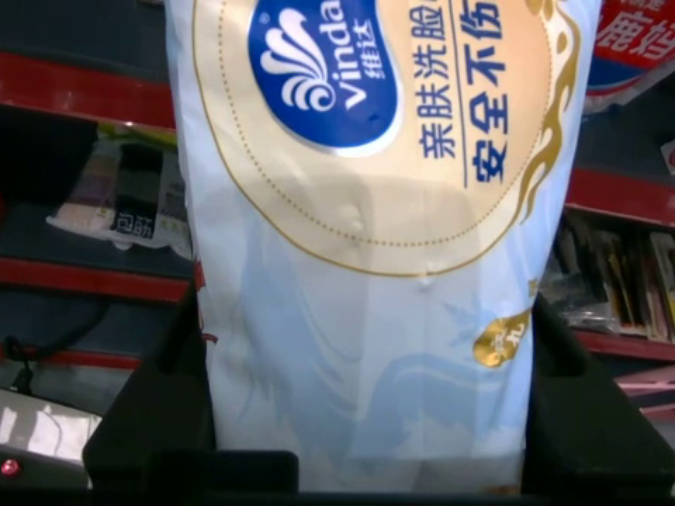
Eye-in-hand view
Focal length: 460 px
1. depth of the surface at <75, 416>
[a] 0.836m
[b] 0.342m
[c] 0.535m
[a]
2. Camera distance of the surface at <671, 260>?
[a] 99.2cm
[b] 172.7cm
[a]
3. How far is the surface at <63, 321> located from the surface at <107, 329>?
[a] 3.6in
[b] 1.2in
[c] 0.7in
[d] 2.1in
[a]
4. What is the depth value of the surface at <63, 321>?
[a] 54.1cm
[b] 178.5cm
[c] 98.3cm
[c]
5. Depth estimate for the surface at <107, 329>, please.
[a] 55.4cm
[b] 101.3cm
[b]
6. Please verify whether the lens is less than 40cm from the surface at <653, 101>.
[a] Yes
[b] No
[b]
